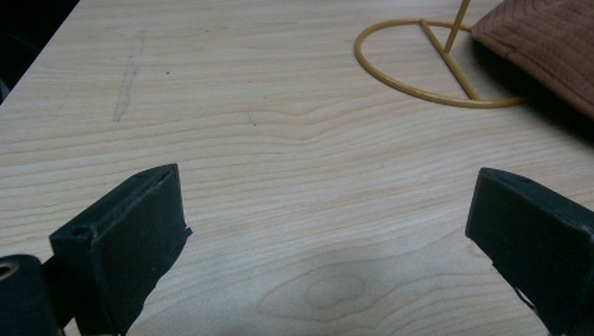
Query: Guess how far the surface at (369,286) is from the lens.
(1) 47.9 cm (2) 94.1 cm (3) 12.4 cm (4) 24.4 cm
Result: 3
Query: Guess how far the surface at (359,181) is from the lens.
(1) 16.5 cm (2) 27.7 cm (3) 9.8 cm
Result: 1
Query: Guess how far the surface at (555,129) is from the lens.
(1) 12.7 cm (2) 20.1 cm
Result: 2
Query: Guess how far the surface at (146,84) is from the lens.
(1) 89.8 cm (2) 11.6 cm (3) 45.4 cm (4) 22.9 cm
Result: 4
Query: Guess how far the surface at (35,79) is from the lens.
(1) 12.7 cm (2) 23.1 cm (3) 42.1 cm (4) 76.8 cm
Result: 2
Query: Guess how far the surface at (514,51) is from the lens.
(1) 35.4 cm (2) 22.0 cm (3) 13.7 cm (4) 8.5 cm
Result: 2
